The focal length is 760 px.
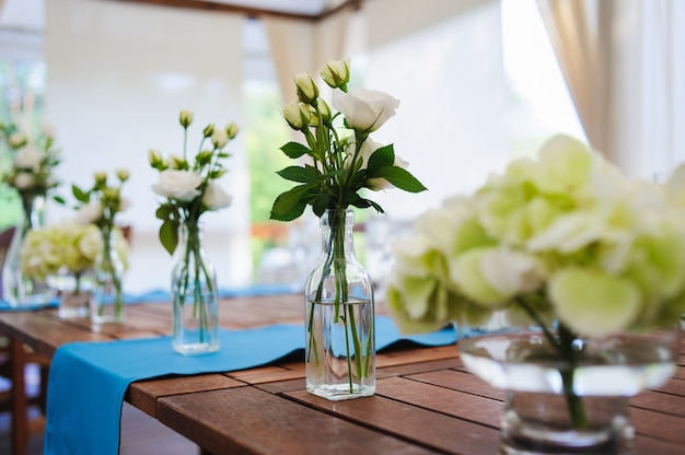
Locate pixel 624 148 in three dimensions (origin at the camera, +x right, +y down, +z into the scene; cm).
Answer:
(137, -39, 371)

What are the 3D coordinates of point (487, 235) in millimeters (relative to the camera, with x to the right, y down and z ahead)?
(120, 7, 631)

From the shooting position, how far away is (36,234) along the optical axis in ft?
7.33

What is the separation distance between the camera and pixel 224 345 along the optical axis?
4.88ft

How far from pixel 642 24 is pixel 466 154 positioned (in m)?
1.34

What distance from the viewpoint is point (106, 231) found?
202 centimetres

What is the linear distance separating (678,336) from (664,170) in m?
3.14

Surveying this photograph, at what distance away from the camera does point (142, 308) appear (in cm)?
232

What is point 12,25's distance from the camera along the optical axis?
5668 mm

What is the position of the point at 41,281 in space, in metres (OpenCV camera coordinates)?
(-0.95, 0.17, 2.41)

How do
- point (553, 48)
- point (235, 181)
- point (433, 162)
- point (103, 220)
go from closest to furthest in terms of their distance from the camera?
point (103, 220), point (553, 48), point (433, 162), point (235, 181)

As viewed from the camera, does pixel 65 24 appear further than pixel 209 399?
Yes

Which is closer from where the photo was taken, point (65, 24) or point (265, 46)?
point (65, 24)

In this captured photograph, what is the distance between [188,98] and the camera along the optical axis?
19.0ft

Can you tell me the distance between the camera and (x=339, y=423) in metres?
0.85

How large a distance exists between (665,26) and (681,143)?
1.84ft

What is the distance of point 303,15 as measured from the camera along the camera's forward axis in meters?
6.27

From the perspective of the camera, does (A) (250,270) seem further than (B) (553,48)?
Yes

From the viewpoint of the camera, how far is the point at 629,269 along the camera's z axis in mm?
574

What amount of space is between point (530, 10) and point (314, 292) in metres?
4.08

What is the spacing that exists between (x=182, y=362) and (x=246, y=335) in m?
0.36

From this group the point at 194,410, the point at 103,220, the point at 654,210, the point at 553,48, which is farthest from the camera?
the point at 553,48

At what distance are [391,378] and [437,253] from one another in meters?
0.50
